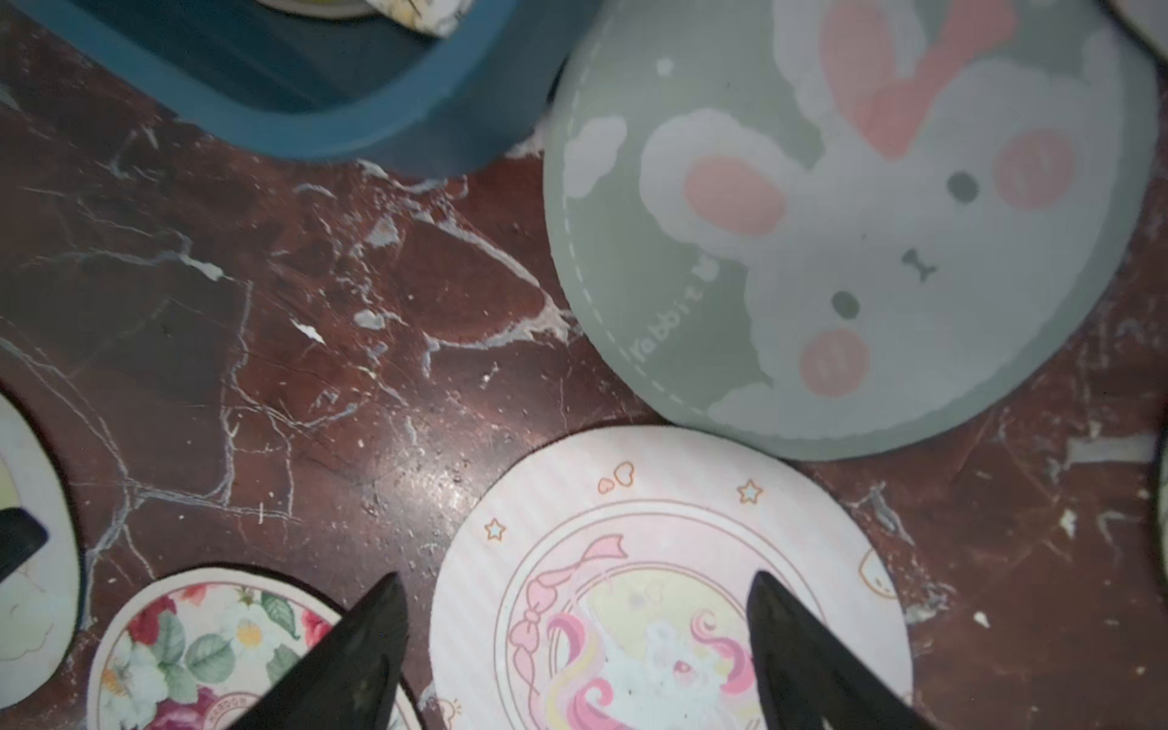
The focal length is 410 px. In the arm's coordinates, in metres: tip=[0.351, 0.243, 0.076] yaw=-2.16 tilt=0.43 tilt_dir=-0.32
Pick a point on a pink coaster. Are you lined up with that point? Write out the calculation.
Pink coaster: at (662, 505)
Spot straight below the gripper: (594, 495)
Error right in the picture: about 0.026 m
Error up in the picture: about -0.002 m
Picture right, in the arm's axes = (cos(yaw), sin(yaw)) = (cos(-2.16), sin(-2.16)) = (-0.556, -0.831)
Picture up, in the arm's axes = (-sin(yaw), cos(yaw)) = (0.831, -0.556)
Move = error right * picture right + error up * picture up = 0.026 * (-0.556, -0.831) + (-0.002) * (0.831, -0.556) = (-0.016, -0.020) m
Goal = tip + move = (0.351, 0.243) + (-0.016, -0.020) = (0.335, 0.223) m
Length of the move = sqrt((-0.016)^2 + (-0.020)^2) = 0.026 m
Lined up (within 0.02 m)? 0.026 >= 0.02, so no
